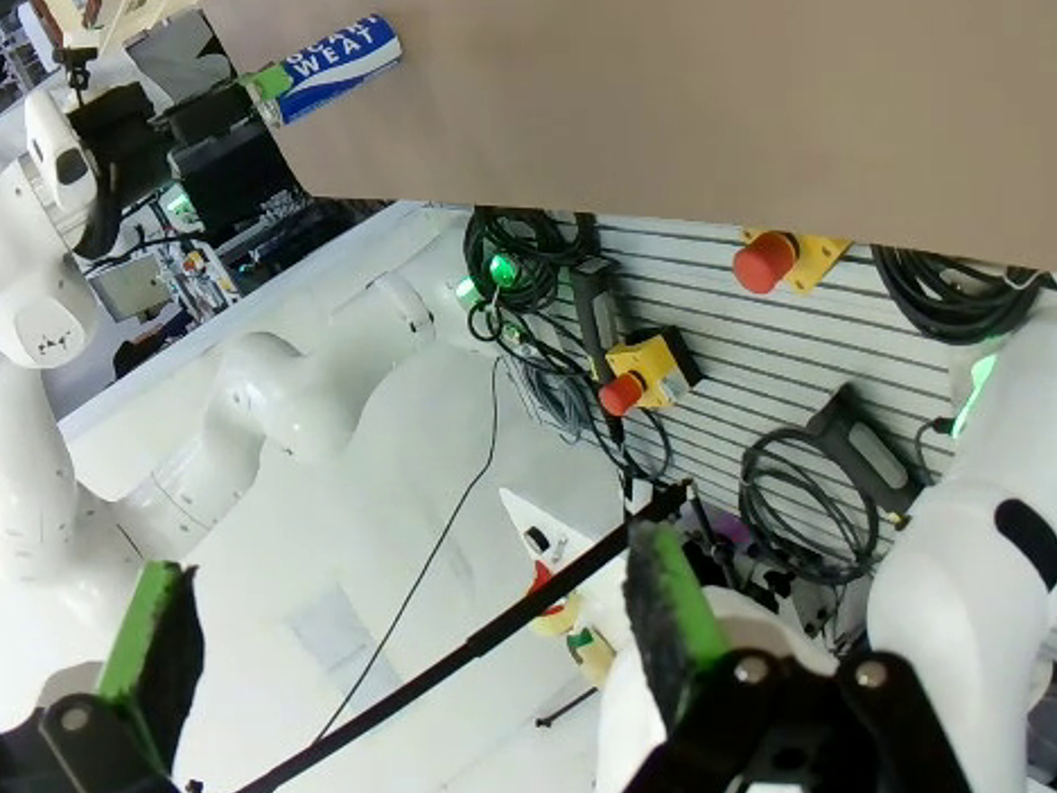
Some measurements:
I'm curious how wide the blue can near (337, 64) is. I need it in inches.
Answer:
Roughly 2.1 in.
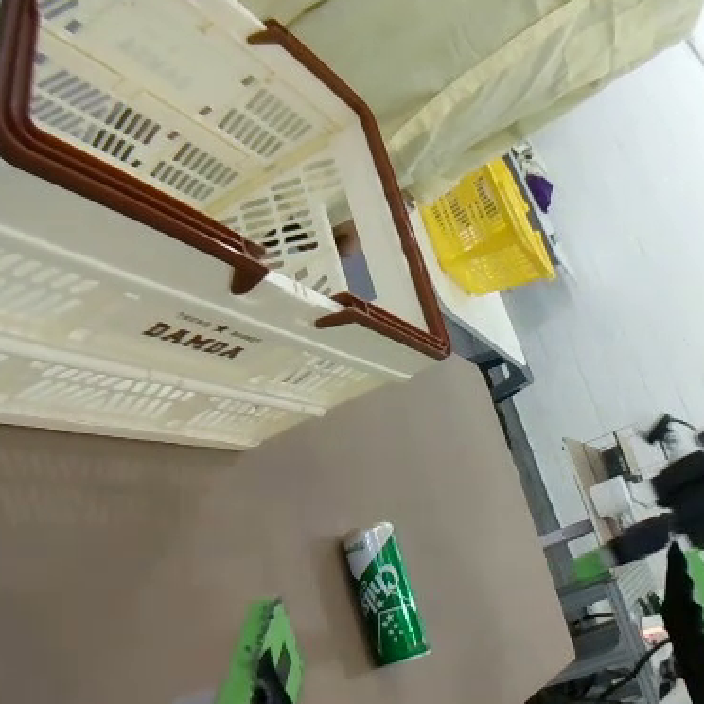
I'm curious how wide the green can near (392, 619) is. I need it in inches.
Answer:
Roughly 1.9 in.
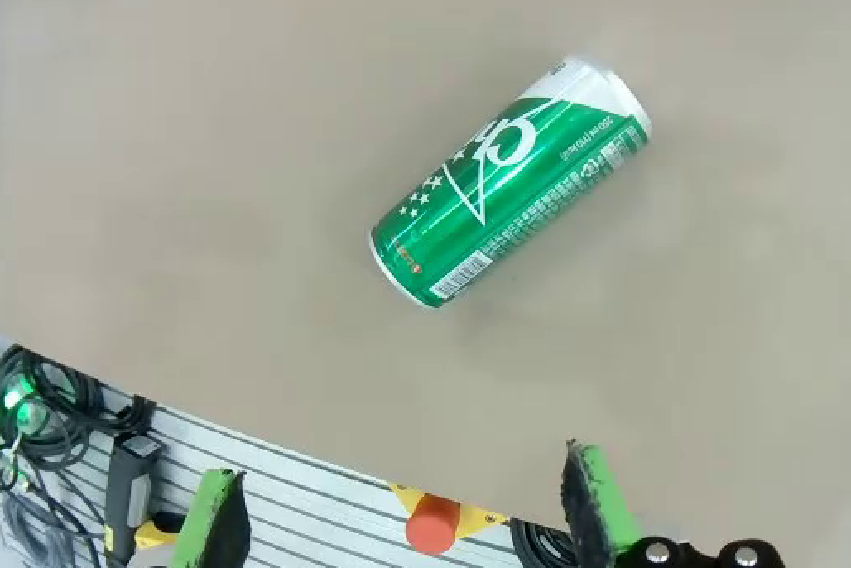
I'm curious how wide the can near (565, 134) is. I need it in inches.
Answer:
Roughly 2.1 in.
